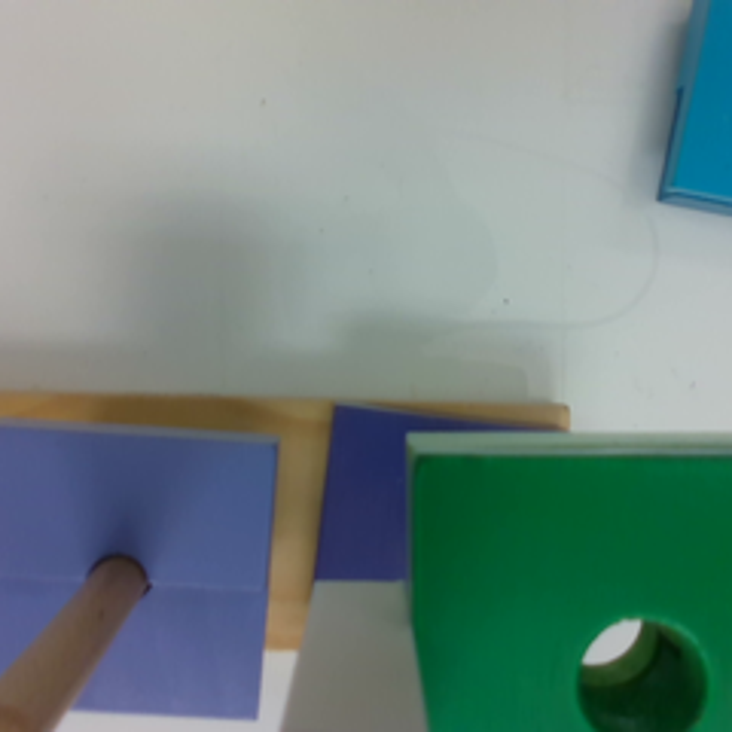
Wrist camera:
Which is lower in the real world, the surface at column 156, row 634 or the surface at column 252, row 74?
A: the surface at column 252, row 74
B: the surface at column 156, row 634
A: the surface at column 252, row 74
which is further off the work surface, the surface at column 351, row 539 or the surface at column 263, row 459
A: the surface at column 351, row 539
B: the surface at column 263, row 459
B: the surface at column 263, row 459
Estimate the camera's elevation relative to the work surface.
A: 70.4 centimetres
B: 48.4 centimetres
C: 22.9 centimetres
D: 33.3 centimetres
D: 33.3 centimetres
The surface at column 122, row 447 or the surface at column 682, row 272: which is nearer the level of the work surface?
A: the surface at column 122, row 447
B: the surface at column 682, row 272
B: the surface at column 682, row 272
